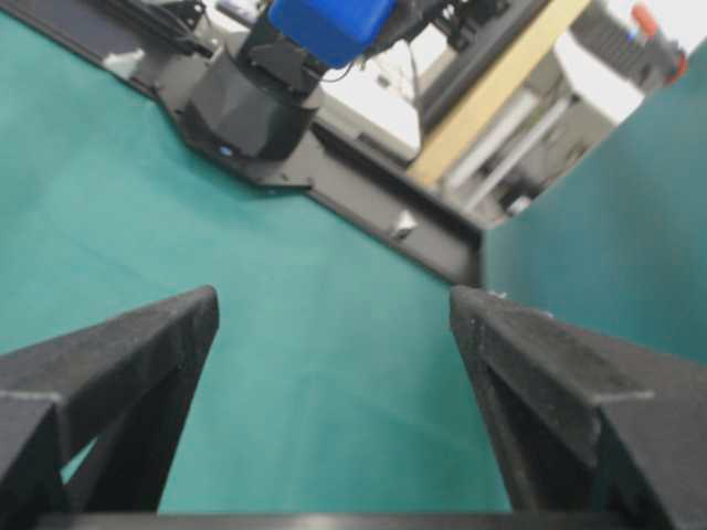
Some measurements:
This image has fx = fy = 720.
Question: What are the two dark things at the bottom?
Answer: Gripper fingers

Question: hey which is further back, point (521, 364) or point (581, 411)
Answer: point (521, 364)

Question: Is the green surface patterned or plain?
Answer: It looks plain, with only faint shading.

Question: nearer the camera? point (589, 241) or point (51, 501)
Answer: point (51, 501)

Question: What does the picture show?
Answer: A robot gripper's two dark fingers point over a plain green surface, with blurry equipment, including a bright blue object on a dark mount, at the far edge.

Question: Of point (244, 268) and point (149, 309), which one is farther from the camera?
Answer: point (244, 268)

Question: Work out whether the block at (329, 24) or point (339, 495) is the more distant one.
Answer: point (339, 495)

